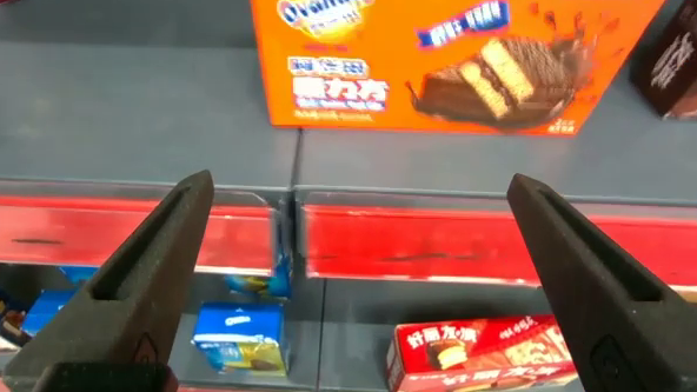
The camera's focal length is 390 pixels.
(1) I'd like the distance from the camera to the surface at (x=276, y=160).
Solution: 20.2 centimeters
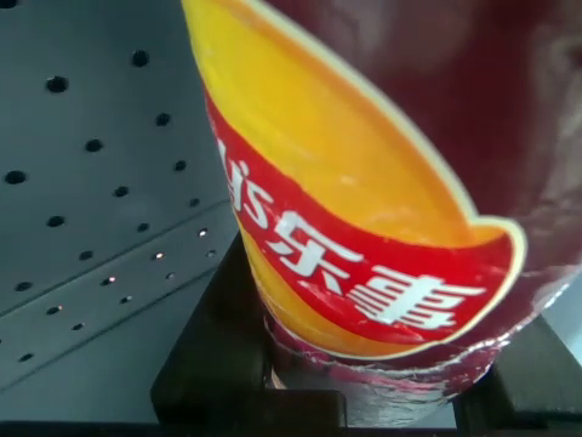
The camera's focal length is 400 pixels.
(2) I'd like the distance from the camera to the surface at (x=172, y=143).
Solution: 15.0 centimeters
